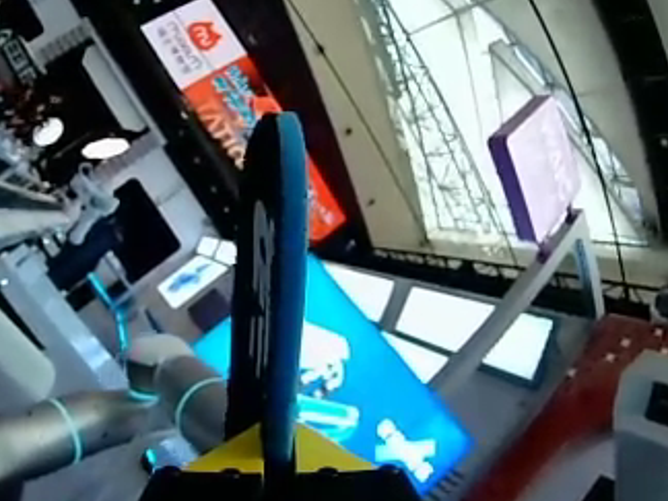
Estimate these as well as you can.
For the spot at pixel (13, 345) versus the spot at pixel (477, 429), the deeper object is the spot at pixel (477, 429).
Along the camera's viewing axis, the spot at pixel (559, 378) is 2.4 m out.
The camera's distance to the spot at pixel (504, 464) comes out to 2.1 m.
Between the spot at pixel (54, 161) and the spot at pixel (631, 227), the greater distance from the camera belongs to the spot at pixel (54, 161).
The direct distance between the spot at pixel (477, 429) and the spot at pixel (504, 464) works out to 0.4 m.
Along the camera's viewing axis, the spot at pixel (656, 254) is 3.5 m out.
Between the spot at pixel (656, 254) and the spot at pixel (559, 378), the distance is 2.2 m.
